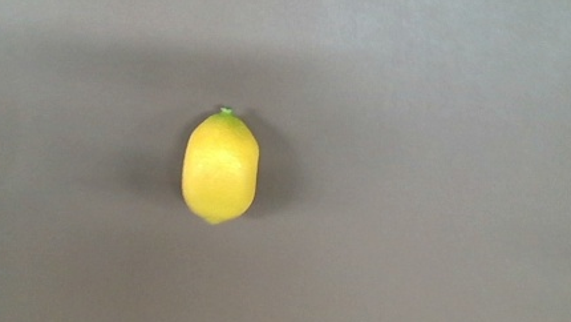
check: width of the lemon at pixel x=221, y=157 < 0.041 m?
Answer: No.
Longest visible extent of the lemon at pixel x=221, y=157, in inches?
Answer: 3.4 in.
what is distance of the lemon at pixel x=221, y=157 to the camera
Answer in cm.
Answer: 38.5 cm.
